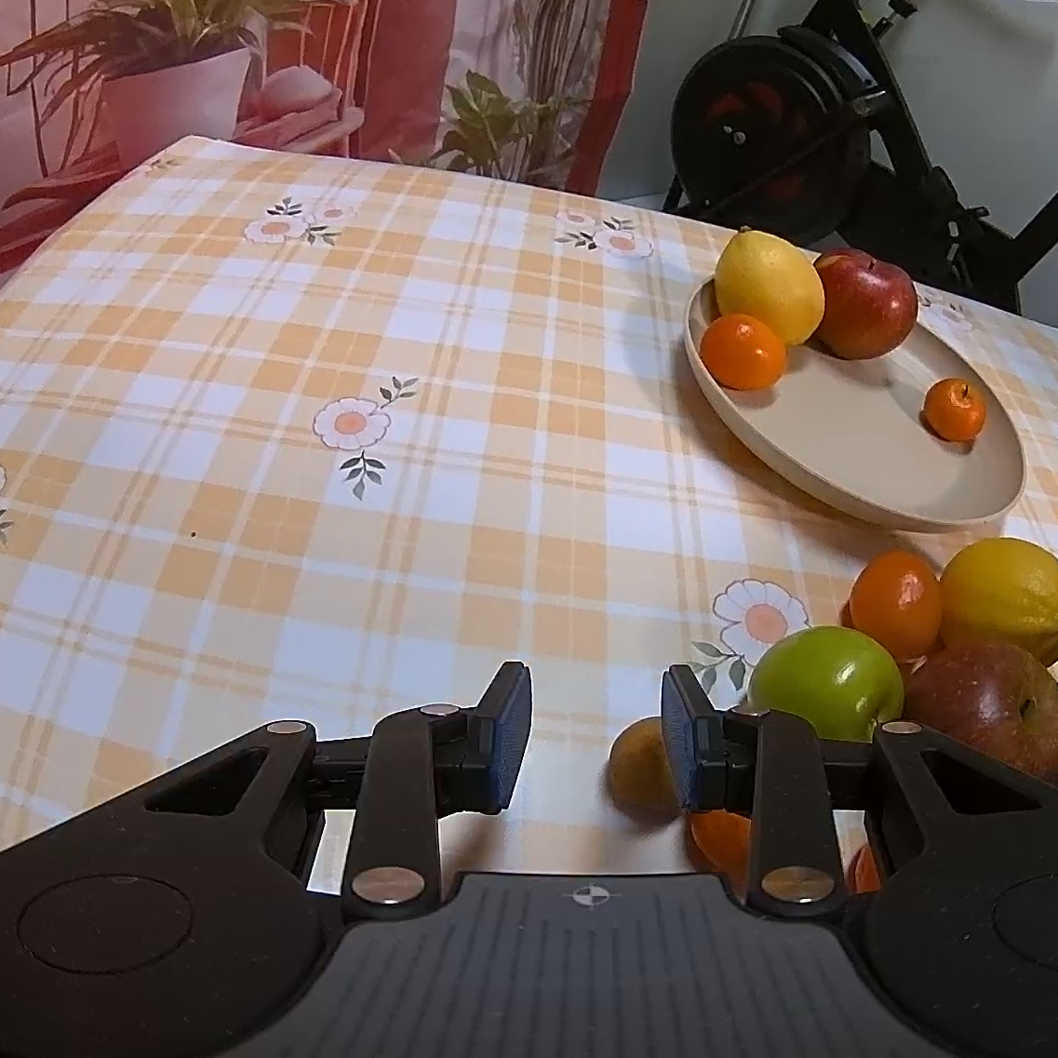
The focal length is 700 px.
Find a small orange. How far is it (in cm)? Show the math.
Location: (743, 354)
Edge pixels: (743, 314), (743, 389)
Size in the image = 389 - 314 = 75 px
Actual size: about 3.5 cm
Distance from the camera = focal length * actual size / size in the image = 700 * 3.5 / 75 = 32.7 cm
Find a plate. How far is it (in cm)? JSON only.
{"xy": [841, 429], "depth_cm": 32.6}
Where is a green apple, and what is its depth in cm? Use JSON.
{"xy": [831, 676], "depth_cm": 18.4}
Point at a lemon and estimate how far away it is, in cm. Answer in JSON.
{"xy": [1007, 589], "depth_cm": 21.6}
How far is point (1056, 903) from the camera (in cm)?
4.9
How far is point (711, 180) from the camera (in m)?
1.373
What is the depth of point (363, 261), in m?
0.341
